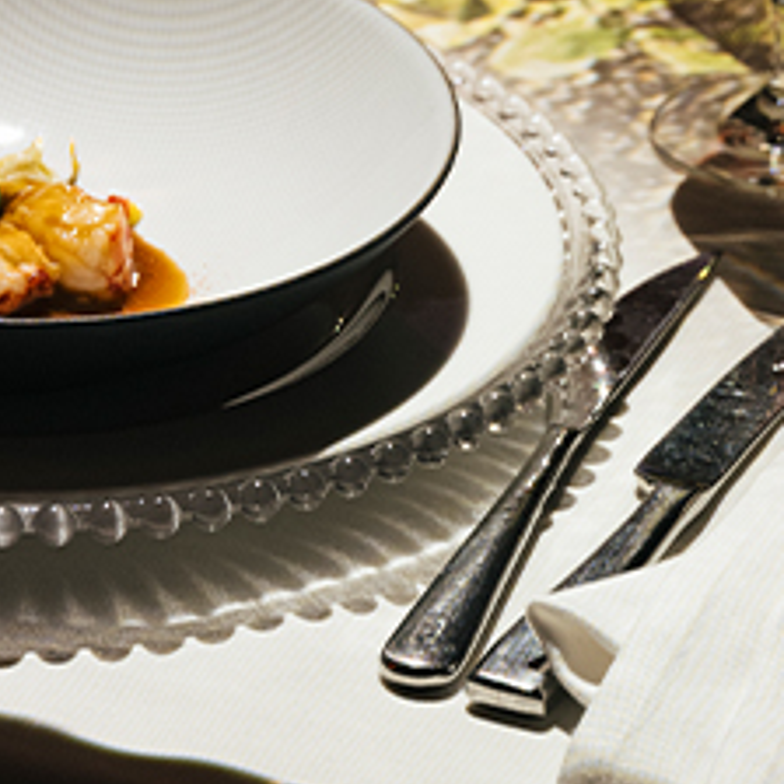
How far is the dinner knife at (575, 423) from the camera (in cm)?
147.6
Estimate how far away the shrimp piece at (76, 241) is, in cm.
153.5
